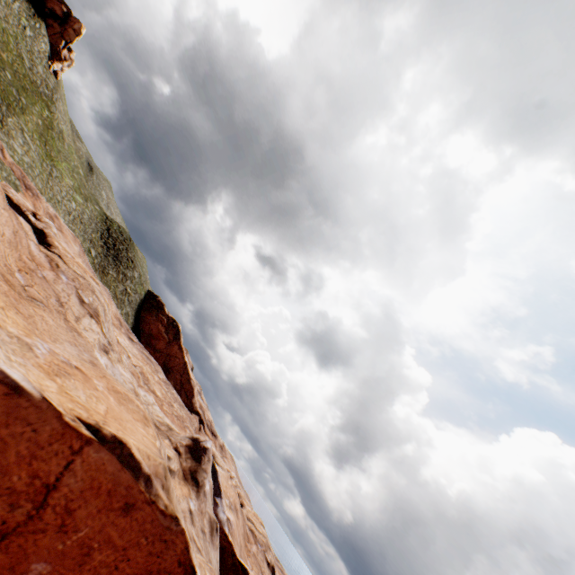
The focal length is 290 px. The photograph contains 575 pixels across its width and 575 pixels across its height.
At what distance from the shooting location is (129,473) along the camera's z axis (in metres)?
9.34

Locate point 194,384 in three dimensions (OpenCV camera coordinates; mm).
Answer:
(-17769, 18627, 54938)

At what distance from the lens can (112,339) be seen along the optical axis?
2322 centimetres

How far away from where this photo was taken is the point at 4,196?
15.3 m

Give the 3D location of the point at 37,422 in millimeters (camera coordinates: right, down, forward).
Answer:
(-6918, 3739, 7949)

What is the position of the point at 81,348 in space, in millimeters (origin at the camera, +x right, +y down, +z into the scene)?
(-10859, 3194, 15141)

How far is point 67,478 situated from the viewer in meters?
8.30

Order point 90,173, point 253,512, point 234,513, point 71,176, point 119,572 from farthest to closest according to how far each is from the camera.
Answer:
1. point 90,173
2. point 71,176
3. point 253,512
4. point 234,513
5. point 119,572

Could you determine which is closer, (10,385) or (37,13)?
(10,385)

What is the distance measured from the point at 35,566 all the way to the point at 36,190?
35.9 metres

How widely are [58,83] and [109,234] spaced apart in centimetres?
3221

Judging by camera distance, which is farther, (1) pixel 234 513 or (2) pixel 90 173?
(2) pixel 90 173

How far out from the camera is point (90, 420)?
9.14 metres

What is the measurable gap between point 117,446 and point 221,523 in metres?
25.9

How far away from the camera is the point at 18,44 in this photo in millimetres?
42688

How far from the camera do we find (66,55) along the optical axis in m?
56.1

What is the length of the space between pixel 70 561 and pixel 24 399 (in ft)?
16.2

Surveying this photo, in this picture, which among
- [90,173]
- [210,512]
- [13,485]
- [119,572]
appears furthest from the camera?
[90,173]

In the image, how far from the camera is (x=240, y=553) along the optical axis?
30344 mm

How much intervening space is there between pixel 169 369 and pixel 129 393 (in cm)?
4084

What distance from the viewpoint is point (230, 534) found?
28.3 metres

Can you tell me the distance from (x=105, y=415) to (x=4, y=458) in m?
3.27

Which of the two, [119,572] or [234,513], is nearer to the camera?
[119,572]
